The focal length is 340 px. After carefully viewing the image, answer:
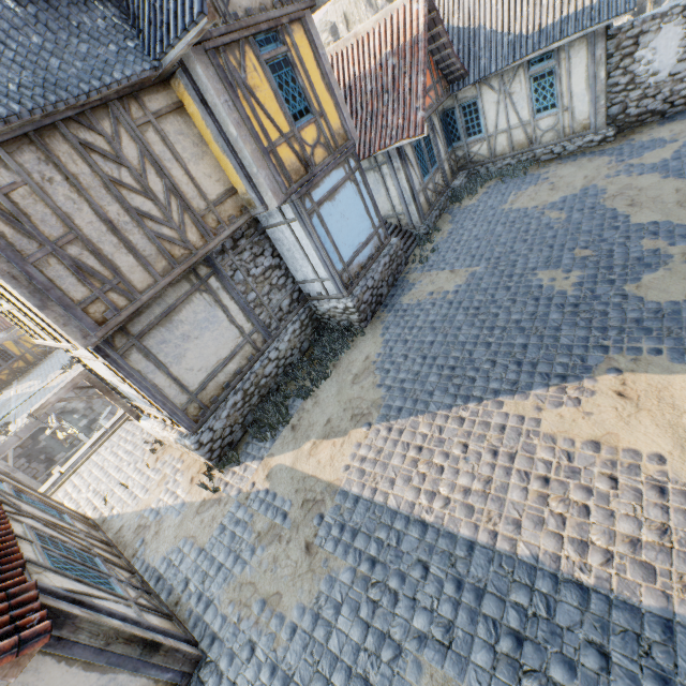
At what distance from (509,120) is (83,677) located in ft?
58.0

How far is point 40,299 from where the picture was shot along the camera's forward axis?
537 cm

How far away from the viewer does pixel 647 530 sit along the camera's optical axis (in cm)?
412

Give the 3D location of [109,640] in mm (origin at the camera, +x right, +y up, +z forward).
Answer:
(-2905, -3706, 4273)

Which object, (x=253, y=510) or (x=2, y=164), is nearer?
(x=2, y=164)

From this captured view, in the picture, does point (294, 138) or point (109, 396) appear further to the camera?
point (109, 396)

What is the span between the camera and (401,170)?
37.2 ft

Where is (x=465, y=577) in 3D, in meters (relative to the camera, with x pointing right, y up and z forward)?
(1.63, -3.11, 4.56)

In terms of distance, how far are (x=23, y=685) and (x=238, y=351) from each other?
6.21 metres

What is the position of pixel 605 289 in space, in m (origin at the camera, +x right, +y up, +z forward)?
(5.43, 1.10, 7.10)

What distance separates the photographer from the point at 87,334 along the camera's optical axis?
19.2 ft

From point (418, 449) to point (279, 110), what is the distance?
7809 mm

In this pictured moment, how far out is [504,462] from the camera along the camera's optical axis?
5.43 metres

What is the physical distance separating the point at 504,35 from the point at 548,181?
5.05 metres

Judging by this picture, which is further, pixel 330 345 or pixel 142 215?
pixel 330 345

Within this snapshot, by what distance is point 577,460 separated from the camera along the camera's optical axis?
5.00 metres

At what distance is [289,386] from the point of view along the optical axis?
9430 millimetres

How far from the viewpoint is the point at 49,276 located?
542 cm

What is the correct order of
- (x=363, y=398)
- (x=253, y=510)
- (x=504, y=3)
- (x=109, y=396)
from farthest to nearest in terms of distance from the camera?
(x=504, y=3) > (x=109, y=396) > (x=363, y=398) > (x=253, y=510)

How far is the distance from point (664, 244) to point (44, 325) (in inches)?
485

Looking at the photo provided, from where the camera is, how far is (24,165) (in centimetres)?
515

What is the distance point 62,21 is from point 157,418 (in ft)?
26.6

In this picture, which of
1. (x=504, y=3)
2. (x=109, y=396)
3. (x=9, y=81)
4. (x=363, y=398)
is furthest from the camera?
(x=504, y=3)
